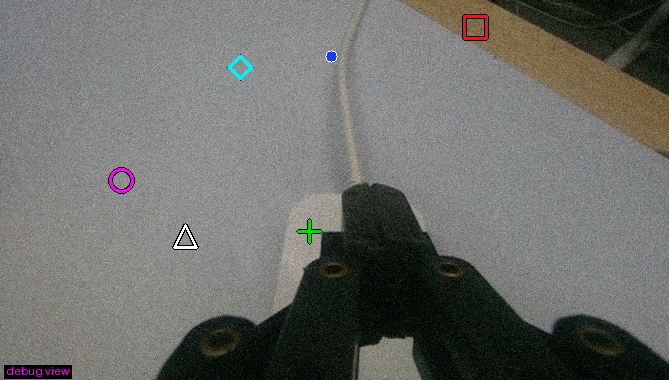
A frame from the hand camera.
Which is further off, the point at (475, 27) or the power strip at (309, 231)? point at (475, 27)
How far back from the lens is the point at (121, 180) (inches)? 8.1
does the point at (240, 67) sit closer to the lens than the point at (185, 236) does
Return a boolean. false
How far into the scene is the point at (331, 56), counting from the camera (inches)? 10.4
